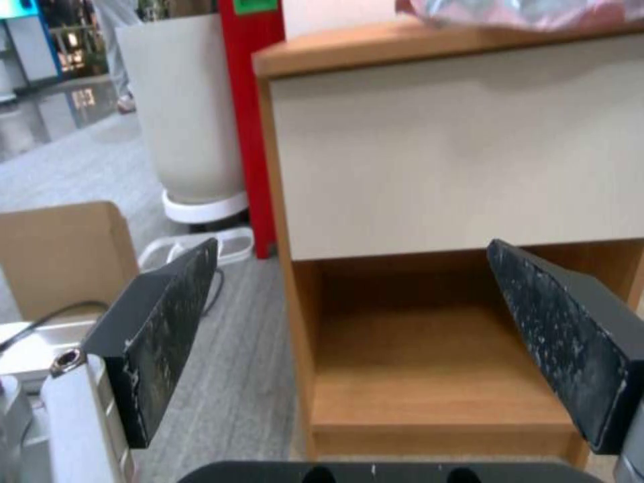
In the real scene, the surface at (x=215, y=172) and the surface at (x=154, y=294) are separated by 94.1 centimetres, point to point.
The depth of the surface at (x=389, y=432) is 45.5 centimetres.
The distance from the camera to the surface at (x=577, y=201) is 31.9 centimetres.
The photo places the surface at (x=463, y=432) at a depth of 45.0 centimetres.
